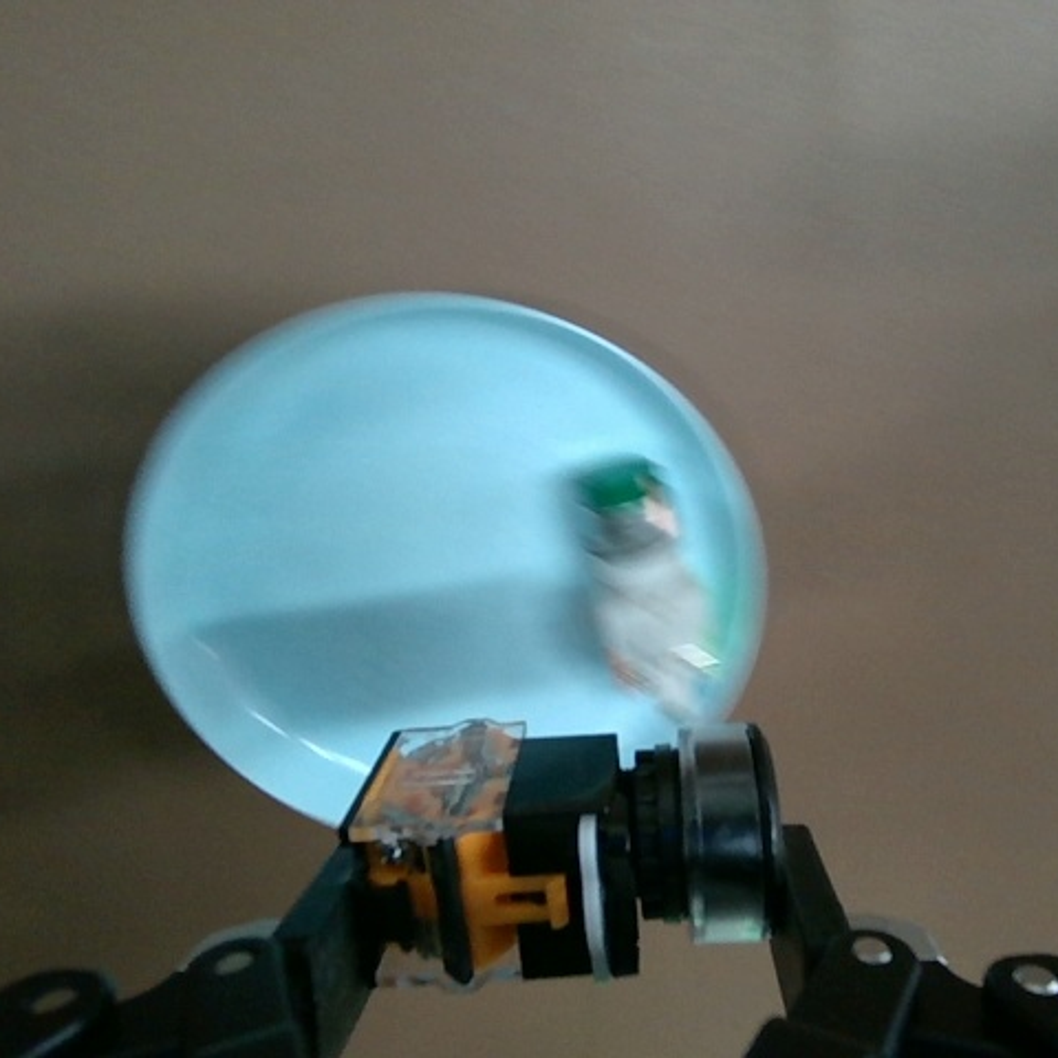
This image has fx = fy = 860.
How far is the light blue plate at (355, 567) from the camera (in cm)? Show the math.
Physical size ~ 18.5 cm
Opposite edges: (134, 613), (734, 468)
Size in the image = sqrt((734 - 134)**2 + (613 - 468)**2) = 617 px
Distance from the camera = focal length * physical size / size in the image = 860 * 18.5 / 617 = 25.8 cm
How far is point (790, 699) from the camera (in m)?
0.31
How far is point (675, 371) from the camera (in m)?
0.26
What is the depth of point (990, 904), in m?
0.37
